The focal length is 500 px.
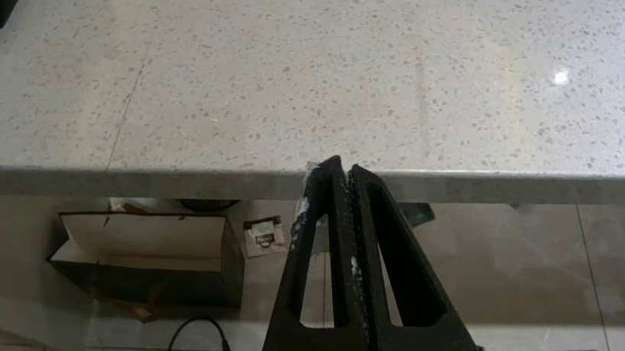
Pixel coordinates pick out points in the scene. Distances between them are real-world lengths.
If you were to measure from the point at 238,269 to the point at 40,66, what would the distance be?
78.5 centimetres

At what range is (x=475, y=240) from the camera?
111.4 centimetres

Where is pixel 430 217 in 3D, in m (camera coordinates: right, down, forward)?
(0.272, 0.098, 1.143)

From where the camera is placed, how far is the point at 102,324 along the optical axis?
1099 mm

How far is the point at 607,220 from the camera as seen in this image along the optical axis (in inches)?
45.11

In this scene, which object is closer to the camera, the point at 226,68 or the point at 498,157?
the point at 498,157

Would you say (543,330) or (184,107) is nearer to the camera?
(184,107)

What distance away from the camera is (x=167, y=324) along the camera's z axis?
3.596 feet

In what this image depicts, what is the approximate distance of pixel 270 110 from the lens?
1.040ft

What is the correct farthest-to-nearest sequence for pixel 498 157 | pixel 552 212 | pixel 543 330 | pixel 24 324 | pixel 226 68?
pixel 552 212
pixel 543 330
pixel 24 324
pixel 226 68
pixel 498 157

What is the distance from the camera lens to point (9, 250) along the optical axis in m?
0.86

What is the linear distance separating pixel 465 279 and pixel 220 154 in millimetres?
893

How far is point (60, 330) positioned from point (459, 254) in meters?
0.86

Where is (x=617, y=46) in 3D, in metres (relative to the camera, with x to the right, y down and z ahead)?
(0.202, -0.085, 0.334)

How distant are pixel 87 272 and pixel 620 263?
45.02 inches

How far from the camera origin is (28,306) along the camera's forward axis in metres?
0.90

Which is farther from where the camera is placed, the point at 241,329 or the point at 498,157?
the point at 241,329

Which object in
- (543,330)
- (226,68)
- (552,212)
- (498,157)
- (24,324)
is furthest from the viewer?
(552,212)

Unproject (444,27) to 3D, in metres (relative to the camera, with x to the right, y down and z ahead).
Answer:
(0.091, -0.102, 0.345)

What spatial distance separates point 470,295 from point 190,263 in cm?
59.3

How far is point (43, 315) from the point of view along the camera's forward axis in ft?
3.06

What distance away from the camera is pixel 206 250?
975mm

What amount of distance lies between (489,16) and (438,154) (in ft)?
0.39
